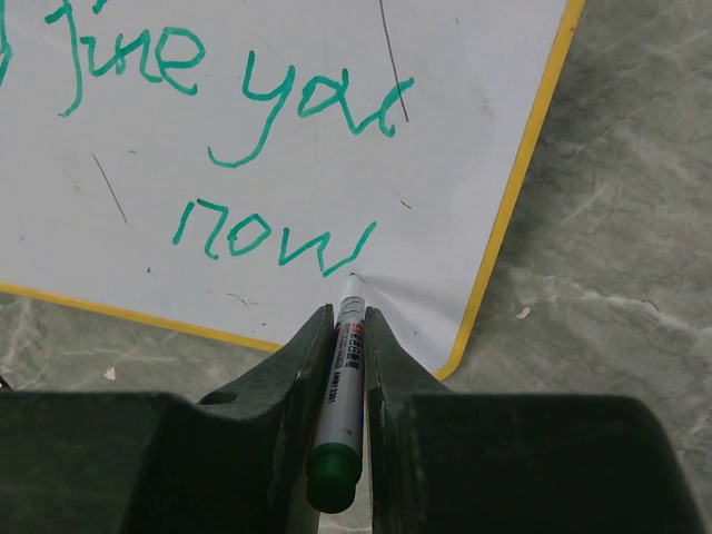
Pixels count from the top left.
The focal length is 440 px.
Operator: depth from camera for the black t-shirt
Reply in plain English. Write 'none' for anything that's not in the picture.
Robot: none
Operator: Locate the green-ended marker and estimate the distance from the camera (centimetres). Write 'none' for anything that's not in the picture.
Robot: (336,389), 10.1cm
